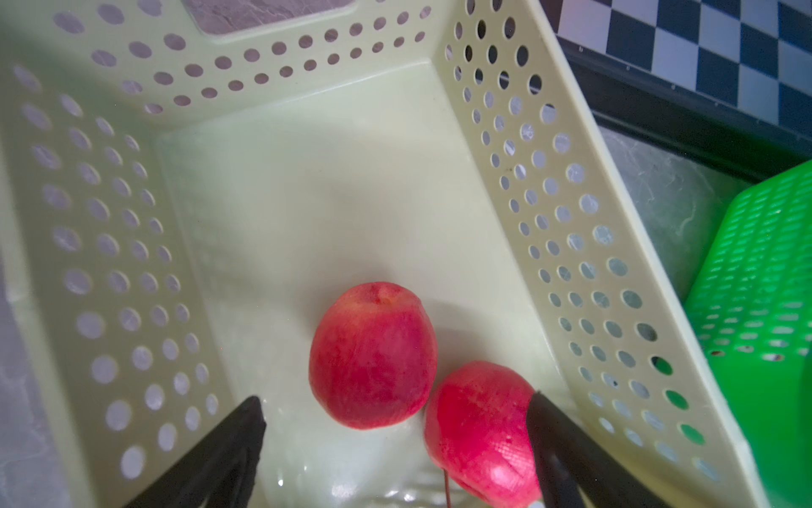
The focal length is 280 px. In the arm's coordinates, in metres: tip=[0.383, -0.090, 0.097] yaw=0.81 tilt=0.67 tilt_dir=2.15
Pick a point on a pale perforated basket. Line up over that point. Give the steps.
Pale perforated basket: at (549, 220)
Spot straight below the gripper: (387, 389)
Error right in the picture: about 0.090 m
Error up in the picture: about 0.075 m
Picture right, in the arm's axes = (cos(yaw), sin(yaw)) = (cos(0.81), sin(0.81)) = (0.689, 0.724)
Picture up, in the arm's axes = (-sin(yaw), cos(yaw)) = (-0.724, 0.689)
Move = error right * picture right + error up * picture up = 0.090 * (0.689, 0.724) + 0.075 * (-0.724, 0.689) = (0.008, 0.117) m
New position = tip + move = (0.383, -0.090) + (0.008, 0.117) = (0.391, 0.027) m
Distance to move = sqrt(0.008^2 + 0.117^2) = 0.117 m
Lined up already (within 0.02 m)? 0.117 >= 0.02, so no
